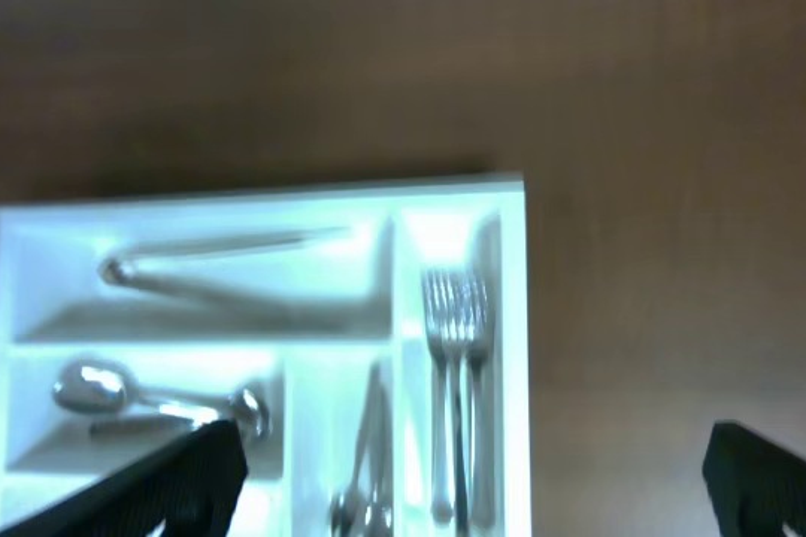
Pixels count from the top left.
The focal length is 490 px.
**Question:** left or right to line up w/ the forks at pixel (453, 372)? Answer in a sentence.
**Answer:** The forks at pixel (453, 372) is positioned to the gripper's left.

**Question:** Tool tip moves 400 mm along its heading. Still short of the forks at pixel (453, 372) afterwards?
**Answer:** no

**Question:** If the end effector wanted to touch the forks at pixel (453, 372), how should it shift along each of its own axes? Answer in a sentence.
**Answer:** Using the gripper's own axes, the move from the fingertips to the forks at pixel (453, 372) is 14 mm to the left, 163 mm down and 242 mm forward.

